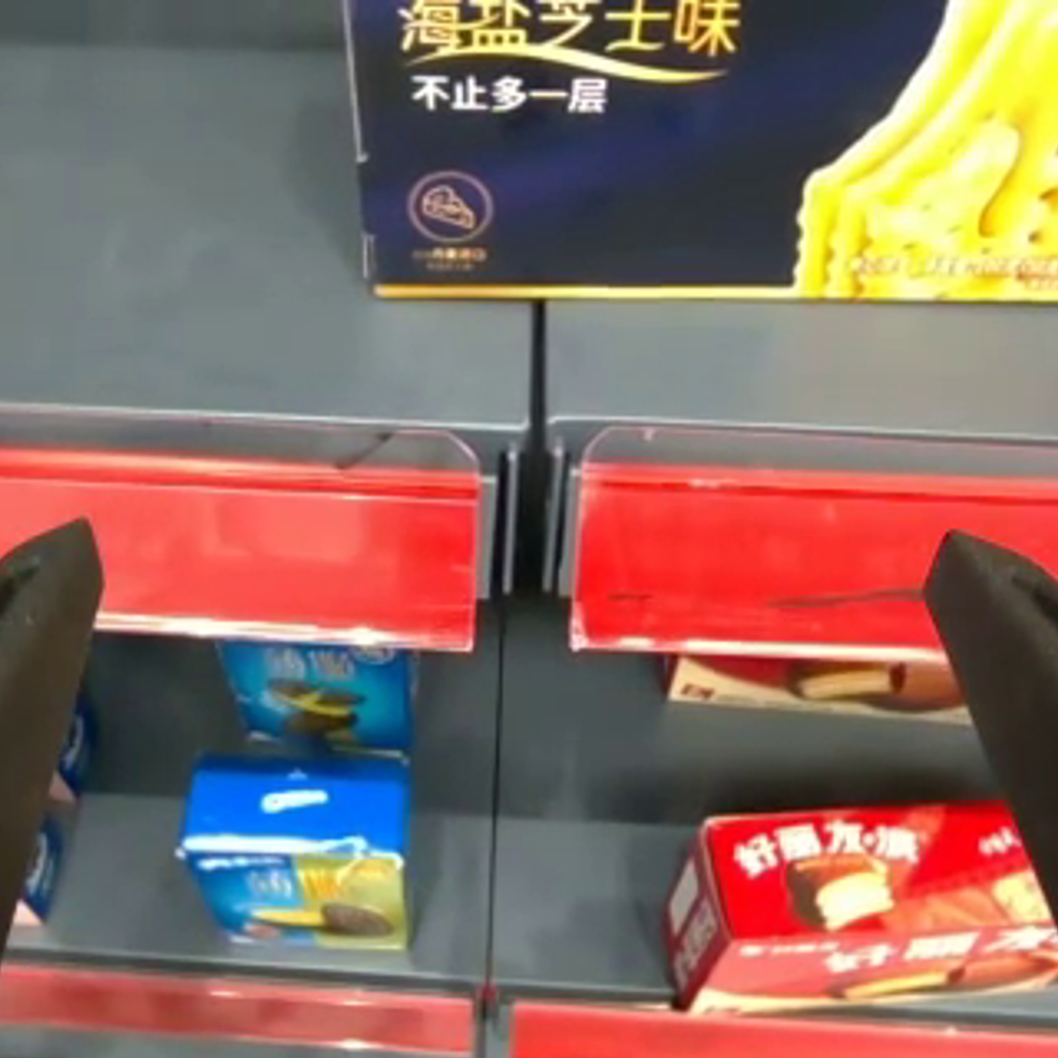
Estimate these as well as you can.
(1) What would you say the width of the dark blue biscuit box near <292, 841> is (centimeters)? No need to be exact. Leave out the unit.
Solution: 10
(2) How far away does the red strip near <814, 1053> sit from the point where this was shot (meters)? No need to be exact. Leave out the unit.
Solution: 0.54
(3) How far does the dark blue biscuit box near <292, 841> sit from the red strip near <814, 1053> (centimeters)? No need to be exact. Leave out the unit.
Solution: 29
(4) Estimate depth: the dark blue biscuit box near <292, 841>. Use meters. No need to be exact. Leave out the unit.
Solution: 0.47
